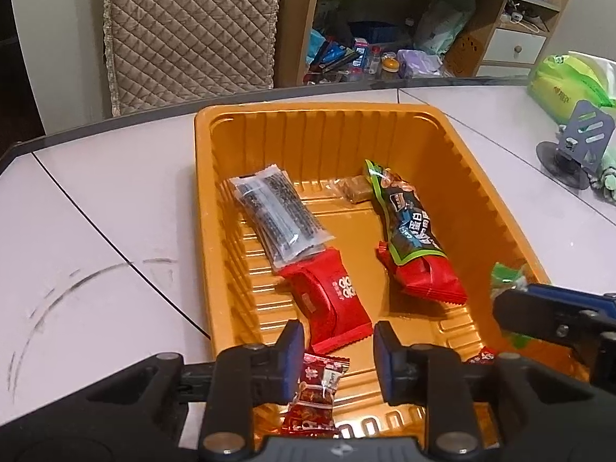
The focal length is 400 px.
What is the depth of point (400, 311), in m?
0.283
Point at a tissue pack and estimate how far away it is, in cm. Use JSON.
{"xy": [565, 79], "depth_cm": 50.7}
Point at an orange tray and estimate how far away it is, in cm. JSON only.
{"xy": [319, 141], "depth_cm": 32.5}
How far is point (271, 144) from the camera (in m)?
0.311
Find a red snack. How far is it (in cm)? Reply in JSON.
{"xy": [325, 295], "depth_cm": 24.7}
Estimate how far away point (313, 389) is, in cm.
21.8
